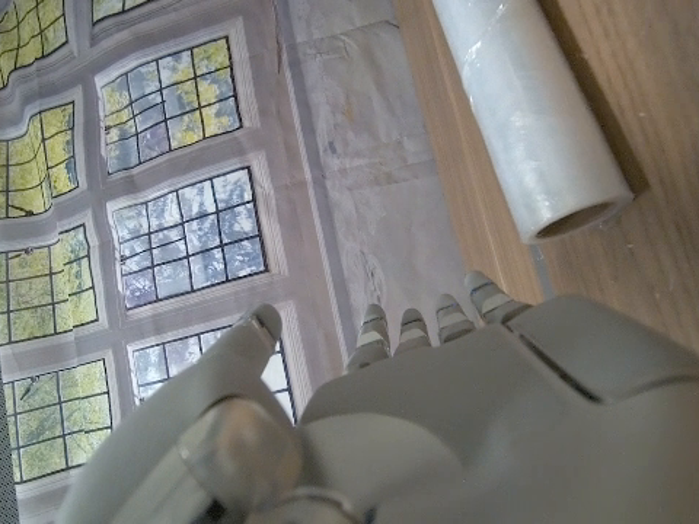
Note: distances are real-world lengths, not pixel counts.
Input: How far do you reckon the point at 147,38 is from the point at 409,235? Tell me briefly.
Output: Close to 58.1 centimeters.
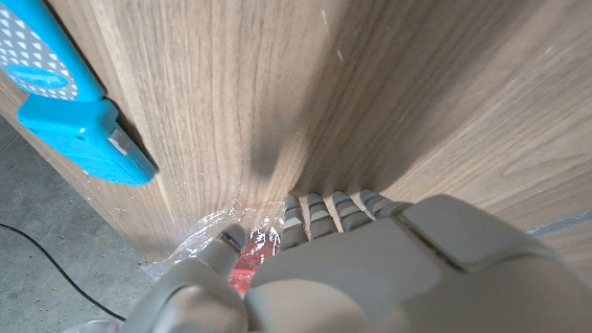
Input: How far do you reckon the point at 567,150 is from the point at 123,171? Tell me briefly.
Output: Close to 31.1 centimeters.
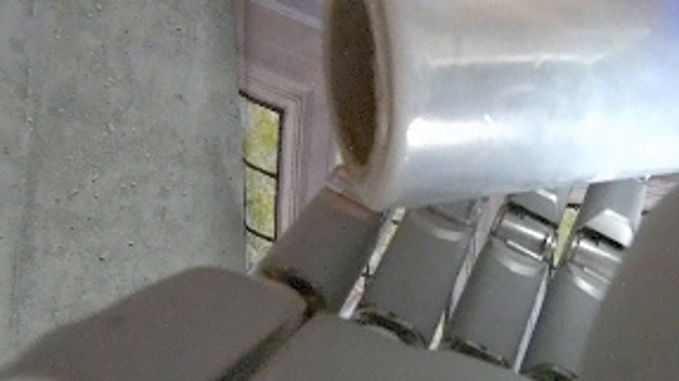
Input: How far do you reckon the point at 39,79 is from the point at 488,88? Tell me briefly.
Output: Close to 65.6 centimeters.
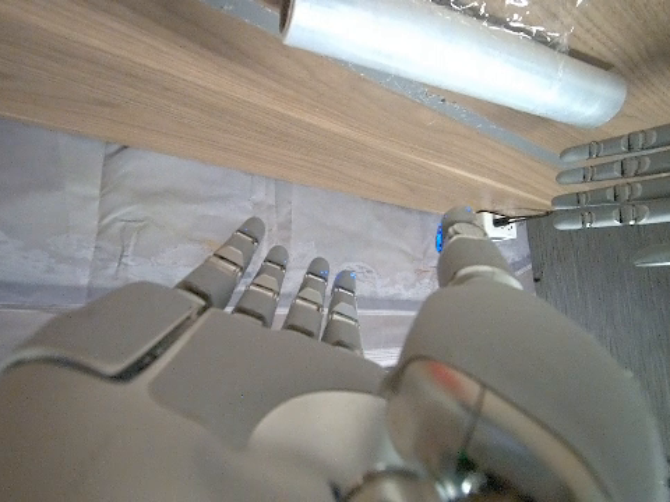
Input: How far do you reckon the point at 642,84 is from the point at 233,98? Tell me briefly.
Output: Close to 41.0 centimeters.
